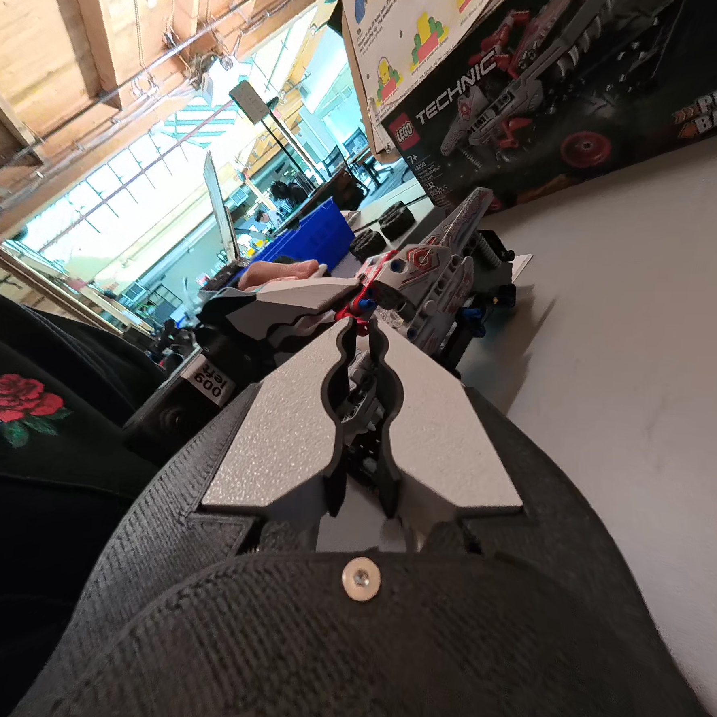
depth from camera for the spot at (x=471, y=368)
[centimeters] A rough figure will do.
The z-distance from the camera to the spot at (x=471, y=368) is 21 centimeters.

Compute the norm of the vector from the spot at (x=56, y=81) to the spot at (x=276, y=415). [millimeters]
The real-world distance between the spot at (x=56, y=81) and the spot at (x=276, y=415) is approximately 5746 millimeters.

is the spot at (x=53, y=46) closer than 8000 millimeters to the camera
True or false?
true

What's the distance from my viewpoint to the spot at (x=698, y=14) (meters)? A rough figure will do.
The spot at (x=698, y=14) appears at a camera distance of 0.17 meters.

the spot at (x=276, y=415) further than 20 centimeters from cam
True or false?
false

